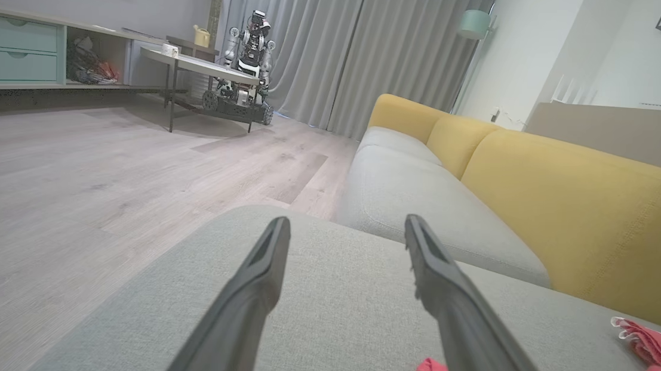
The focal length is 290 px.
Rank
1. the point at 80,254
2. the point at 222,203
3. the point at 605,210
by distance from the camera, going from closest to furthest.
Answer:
the point at 605,210 < the point at 80,254 < the point at 222,203

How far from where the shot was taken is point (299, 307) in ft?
1.116

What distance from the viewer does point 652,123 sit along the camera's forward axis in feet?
3.036

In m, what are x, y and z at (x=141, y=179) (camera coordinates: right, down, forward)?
(-0.825, -0.028, 1.293)

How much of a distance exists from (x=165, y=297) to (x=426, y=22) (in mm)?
3766

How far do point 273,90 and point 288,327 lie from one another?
3734mm

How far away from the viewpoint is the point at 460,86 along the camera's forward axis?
3.340 metres

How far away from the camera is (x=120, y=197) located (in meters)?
1.139

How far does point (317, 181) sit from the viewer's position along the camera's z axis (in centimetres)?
184.0

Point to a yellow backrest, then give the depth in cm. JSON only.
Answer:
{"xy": [590, 210], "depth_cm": 73.3}

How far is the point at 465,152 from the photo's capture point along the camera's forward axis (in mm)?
1741

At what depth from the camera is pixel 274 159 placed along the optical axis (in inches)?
78.70

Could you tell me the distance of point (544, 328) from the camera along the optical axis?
40.9 cm

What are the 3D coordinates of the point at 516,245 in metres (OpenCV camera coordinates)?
(0.538, 0.175, 0.817)

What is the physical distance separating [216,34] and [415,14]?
2.218 m

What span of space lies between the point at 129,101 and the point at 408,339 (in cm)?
275.7

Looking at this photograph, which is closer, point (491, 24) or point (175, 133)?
point (175, 133)

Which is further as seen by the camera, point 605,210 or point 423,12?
point 423,12
